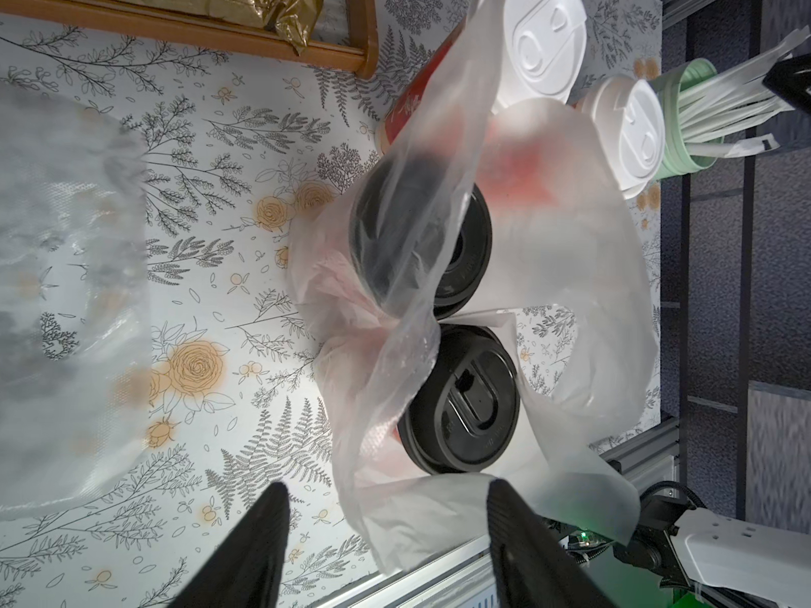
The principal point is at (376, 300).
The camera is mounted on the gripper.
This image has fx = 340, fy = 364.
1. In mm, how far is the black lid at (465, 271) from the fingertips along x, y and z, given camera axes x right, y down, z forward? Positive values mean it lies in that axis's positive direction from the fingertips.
[45, -66, 93]
